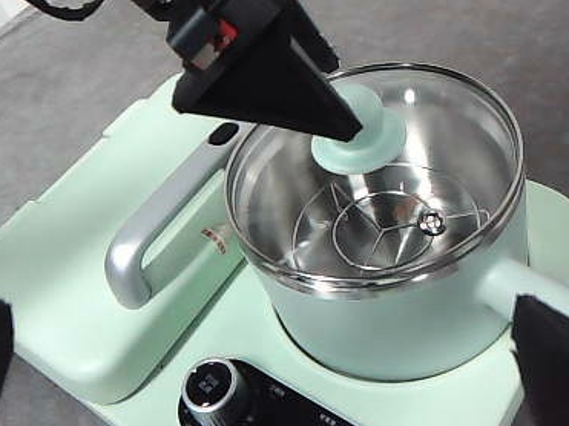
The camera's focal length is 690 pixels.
Operator: Is the target, the lid located at (327, 229), left or right of where the fingers are?
Robot: right
Operator: Determine if the end effector, advanced 0.1 m along its pointing direction, would still be short of the lid located at (327, 229). True or false?
Robot: true
